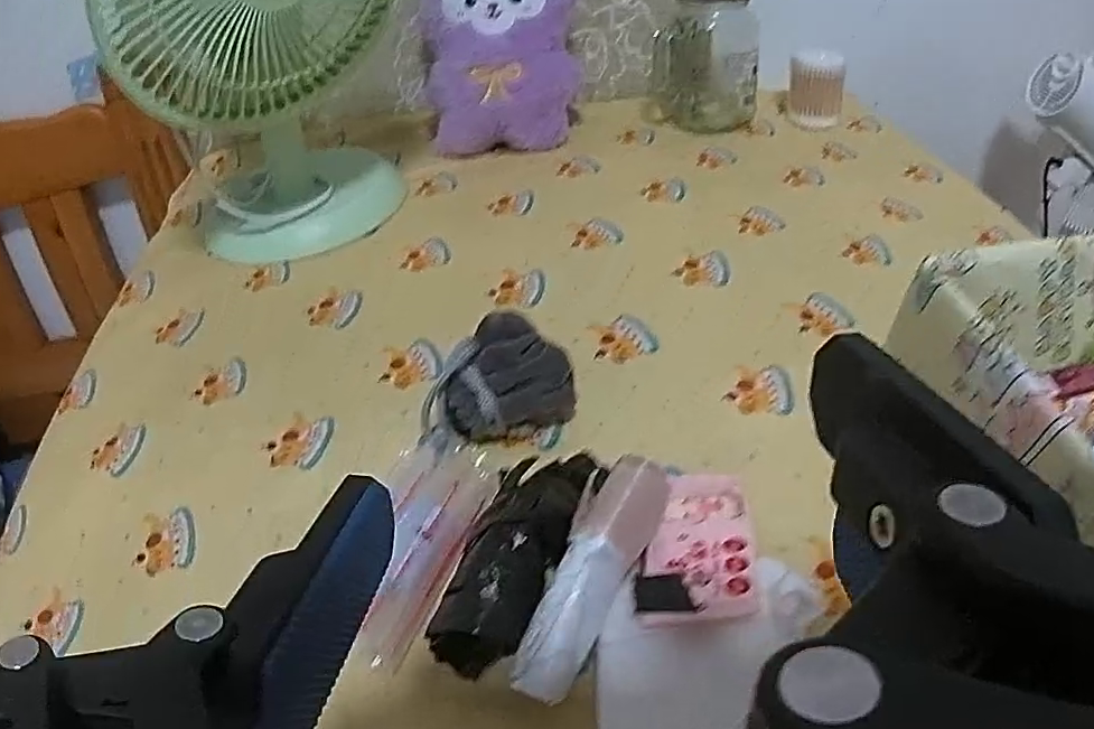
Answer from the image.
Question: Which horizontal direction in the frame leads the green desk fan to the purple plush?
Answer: right

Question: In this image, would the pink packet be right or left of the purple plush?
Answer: right

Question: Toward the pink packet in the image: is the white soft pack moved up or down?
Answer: up

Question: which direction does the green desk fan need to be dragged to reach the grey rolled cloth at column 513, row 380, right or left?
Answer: right

